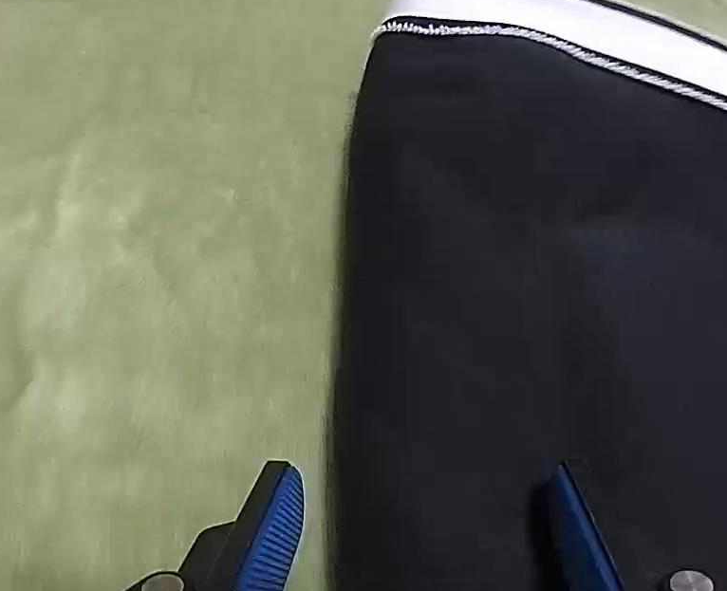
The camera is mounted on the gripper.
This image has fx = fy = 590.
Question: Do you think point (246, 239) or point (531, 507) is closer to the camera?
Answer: Point (531, 507)

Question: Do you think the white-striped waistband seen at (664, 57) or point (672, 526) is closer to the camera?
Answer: Point (672, 526)

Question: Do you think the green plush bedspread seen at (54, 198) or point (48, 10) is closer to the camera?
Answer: The green plush bedspread seen at (54, 198)

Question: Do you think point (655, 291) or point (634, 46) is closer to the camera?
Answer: Point (655, 291)

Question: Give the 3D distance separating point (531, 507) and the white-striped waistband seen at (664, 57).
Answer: 0.197 m

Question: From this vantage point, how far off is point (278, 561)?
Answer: 0.101 m

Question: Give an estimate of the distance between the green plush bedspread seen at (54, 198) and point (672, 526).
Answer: 0.224 m

